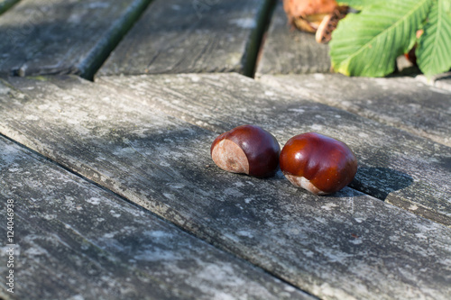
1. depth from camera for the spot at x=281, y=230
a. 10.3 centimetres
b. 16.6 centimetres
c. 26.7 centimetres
c
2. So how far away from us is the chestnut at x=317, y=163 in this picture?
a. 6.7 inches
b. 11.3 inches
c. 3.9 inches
b
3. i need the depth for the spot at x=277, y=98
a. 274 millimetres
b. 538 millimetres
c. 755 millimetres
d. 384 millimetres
d
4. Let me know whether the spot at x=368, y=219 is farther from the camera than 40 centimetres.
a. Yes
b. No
b
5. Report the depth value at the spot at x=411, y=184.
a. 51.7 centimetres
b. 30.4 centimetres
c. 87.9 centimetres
b
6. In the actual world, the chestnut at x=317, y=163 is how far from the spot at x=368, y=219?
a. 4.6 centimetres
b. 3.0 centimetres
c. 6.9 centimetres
b
